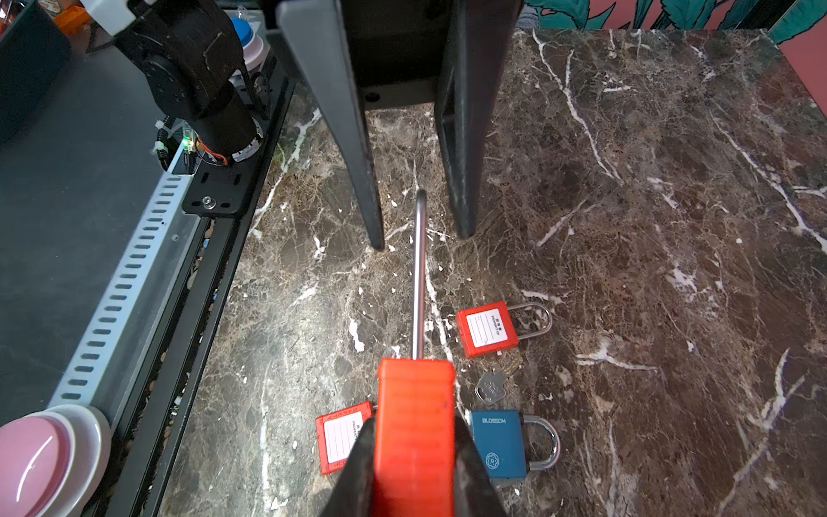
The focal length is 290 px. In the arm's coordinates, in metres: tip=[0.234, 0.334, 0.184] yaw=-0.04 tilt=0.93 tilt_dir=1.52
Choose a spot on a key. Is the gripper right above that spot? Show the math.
Key: pixel (489, 390)
Spot straight below the gripper: (406, 432)
Gap right in the picture: about 0.073 m
Gap up in the picture: about 0.025 m
Picture right, in the arm's axes = (cos(yaw), sin(yaw)) = (cos(-0.04), sin(-0.04)) = (0.999, -0.040)
Picture up, in the arm's axes = (-sin(yaw), cos(yaw)) = (0.040, 0.999)
Move = gap right * picture right + gap up * picture up = 0.073 * (0.999, -0.040) + 0.025 * (0.040, 0.999) = (0.074, 0.022) m
Target = tip + move = (0.234, 0.334) + (0.074, 0.022) = (0.308, 0.356) m
Length of the move = sqrt(0.074^2 + 0.022^2) = 0.077 m
Lined up (within 0.02 m)? 0.077 >= 0.02, so no
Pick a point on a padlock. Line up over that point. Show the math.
Padlock: pixel (486, 327)
Spot straight below the gripper: (406, 432)
Gap right in the picture: about 0.072 m
Gap up in the picture: about 0.072 m
Picture right, in the arm's axes = (cos(yaw), sin(yaw)) = (cos(-0.04), sin(-0.04)) = (0.999, -0.040)
Picture up, in the arm's axes = (-sin(yaw), cos(yaw)) = (0.040, 0.999)
Move = gap right * picture right + gap up * picture up = 0.072 * (0.999, -0.040) + 0.072 * (0.040, 0.999) = (0.075, 0.069) m
Target = tip + move = (0.234, 0.334) + (0.075, 0.069) = (0.309, 0.403) m
Length of the move = sqrt(0.075^2 + 0.069^2) = 0.102 m
Lined up already (within 0.02 m)? 0.102 >= 0.02, so no
